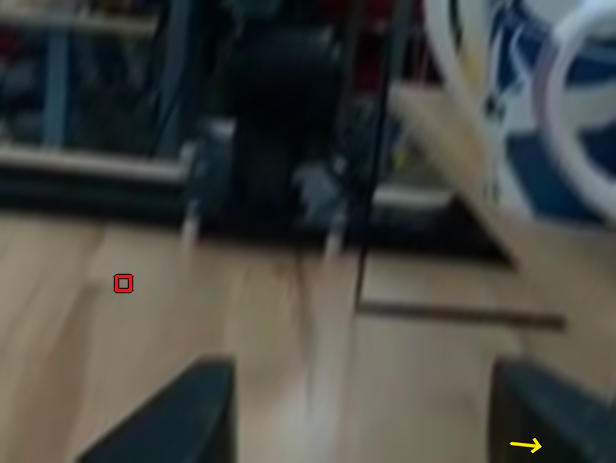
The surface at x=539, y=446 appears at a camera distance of nine centimetres.
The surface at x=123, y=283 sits sixty-six centimetres from the camera.
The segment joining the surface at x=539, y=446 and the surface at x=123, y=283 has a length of fifty-nine centimetres.
